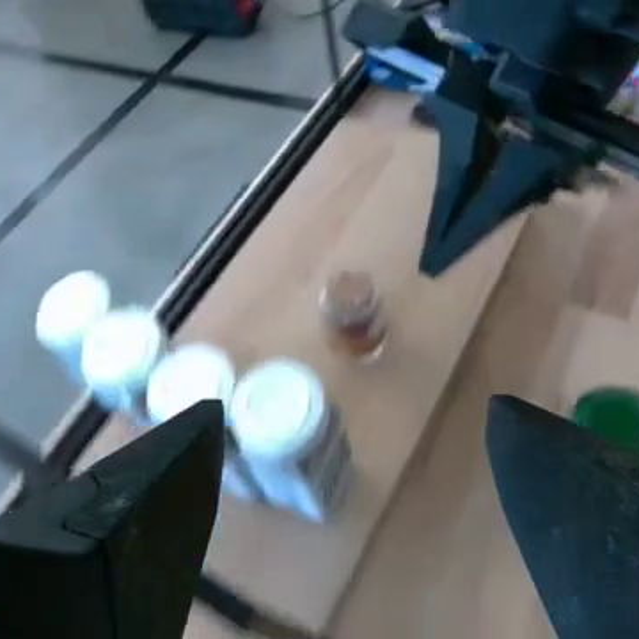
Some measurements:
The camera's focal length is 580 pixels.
Operator: Should you shift left or right to be lined up with the green-lidded jar seen at (618, 414)?
Robot: Right for the green-lidded jar seen at (618, 414).
Operator: The green-lidded jar seen at (618, 414) — depth?
Robot: It's roughly 27.5 cm from the lens.
Operator: lateral/vertical alignment correction for the white-lidded jar seen at (286, 428)
Robot: Move 1.5 cm to the left and 7.5 cm down to align with the white-lidded jar seen at (286, 428).
Operator: Please estimate how far the white-lidded jar seen at (286, 428) lies ahead of the gripper tips along its pointing axis.
Robot: Something like 12.7 cm.
